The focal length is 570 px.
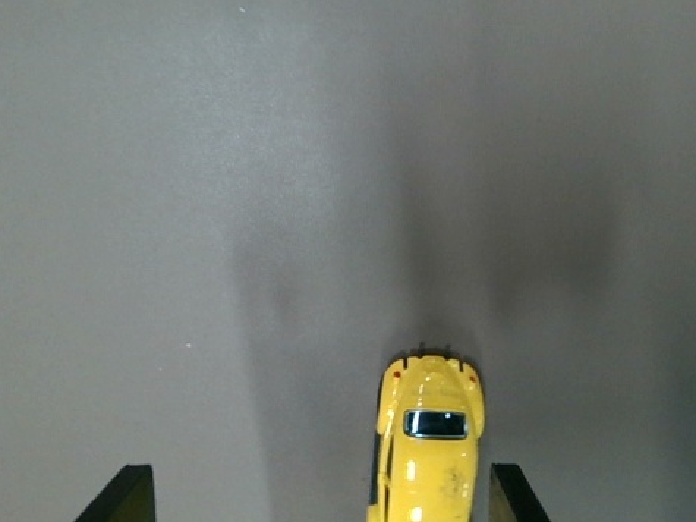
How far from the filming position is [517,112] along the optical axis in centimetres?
22.9

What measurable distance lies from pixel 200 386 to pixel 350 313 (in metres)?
0.075

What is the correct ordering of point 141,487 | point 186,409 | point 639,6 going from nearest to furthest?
point 141,487 → point 639,6 → point 186,409

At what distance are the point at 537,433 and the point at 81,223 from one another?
0.719 feet

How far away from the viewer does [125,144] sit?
236 mm

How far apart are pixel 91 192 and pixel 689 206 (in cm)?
25.1

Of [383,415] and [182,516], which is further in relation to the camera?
[182,516]

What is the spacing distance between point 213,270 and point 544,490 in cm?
17.9

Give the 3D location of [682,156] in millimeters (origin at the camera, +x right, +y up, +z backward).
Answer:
(138, 43, -230)

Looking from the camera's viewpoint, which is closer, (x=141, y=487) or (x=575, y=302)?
(x=141, y=487)

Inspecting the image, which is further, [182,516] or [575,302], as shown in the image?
[182,516]

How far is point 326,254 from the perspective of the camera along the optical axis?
242 mm

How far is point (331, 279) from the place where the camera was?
24.3 cm

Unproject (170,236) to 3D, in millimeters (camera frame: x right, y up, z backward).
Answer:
(-75, 10, -242)

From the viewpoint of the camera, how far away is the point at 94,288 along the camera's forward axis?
24.7 centimetres

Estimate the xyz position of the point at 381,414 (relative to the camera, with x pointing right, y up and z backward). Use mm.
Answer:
(14, -64, -237)

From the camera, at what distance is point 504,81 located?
8.96 inches

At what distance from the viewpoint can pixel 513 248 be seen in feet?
0.783

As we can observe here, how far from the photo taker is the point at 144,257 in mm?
244

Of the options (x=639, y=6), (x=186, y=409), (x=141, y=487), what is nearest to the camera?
(x=141, y=487)

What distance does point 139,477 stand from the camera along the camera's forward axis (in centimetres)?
14.3

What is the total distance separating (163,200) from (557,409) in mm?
194

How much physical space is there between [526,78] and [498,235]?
0.064m
